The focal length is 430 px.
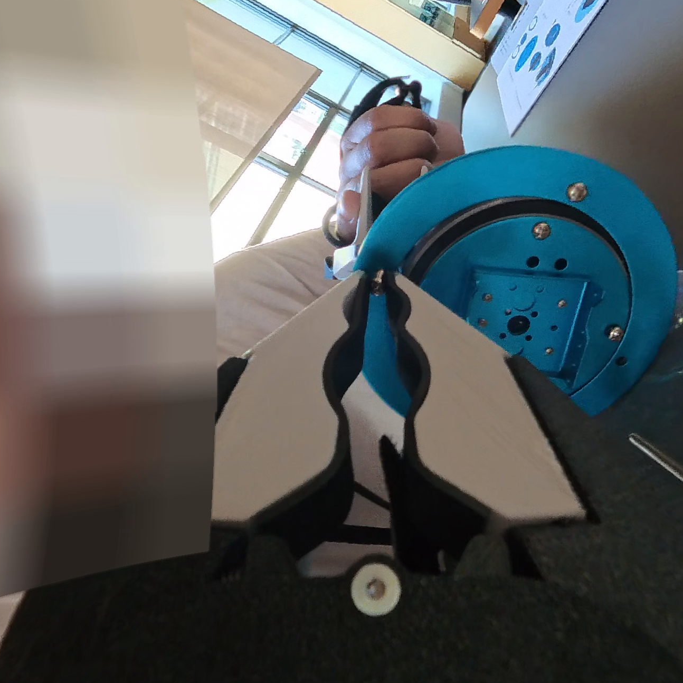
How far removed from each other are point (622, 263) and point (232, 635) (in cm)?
14.9

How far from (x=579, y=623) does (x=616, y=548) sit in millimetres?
15

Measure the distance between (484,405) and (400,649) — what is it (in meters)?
0.044

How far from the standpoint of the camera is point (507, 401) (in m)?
0.081

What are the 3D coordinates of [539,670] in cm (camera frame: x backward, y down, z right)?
(-4.5, 3.4, 2.1)

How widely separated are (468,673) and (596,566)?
0.078ft

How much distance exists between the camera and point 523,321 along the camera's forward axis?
0.152 meters

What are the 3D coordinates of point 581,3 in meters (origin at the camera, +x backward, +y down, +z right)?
(-0.354, -0.314, 0.222)

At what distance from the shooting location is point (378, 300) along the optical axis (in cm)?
15.0

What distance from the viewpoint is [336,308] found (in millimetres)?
112

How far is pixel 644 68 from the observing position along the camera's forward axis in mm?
231

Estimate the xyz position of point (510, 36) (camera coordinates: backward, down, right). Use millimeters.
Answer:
(-537, -421, 232)

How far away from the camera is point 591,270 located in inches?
5.43

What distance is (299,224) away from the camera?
2796 millimetres

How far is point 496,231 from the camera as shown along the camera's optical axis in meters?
0.137

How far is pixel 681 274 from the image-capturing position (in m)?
0.156
